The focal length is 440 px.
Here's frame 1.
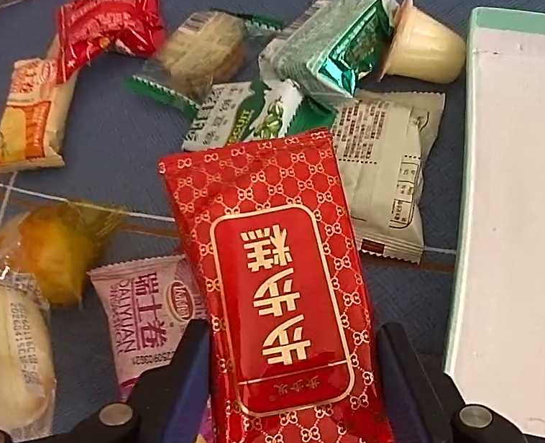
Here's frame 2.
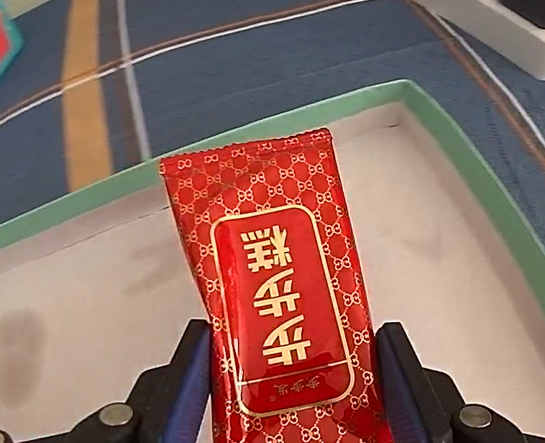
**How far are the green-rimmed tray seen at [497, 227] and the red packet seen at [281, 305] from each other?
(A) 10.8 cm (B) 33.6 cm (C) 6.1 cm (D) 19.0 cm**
A

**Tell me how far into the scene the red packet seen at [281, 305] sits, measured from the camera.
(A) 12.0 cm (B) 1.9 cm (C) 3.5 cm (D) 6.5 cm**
A

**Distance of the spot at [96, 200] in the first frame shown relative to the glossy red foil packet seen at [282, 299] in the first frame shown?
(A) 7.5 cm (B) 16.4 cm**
B

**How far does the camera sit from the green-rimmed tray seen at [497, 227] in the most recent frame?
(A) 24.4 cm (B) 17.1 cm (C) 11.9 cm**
B

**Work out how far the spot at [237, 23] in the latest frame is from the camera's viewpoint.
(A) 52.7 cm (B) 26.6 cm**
B

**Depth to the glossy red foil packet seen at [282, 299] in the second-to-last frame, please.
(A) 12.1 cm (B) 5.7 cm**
A

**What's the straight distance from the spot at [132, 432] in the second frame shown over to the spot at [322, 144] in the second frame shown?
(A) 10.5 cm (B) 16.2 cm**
A

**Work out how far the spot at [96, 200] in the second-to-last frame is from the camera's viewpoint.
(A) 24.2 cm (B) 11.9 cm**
A

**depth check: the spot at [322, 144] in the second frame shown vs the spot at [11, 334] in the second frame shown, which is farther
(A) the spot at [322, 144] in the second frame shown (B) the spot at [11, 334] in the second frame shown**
B

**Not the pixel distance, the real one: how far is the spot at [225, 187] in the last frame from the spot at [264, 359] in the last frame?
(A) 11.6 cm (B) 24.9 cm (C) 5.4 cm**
C

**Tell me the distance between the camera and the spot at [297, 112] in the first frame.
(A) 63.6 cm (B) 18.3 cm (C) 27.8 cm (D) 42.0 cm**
B

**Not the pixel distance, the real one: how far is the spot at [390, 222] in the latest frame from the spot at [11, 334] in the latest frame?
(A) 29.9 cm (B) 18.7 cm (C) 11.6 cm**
B

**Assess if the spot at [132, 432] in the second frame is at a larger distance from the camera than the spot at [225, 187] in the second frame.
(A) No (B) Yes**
A

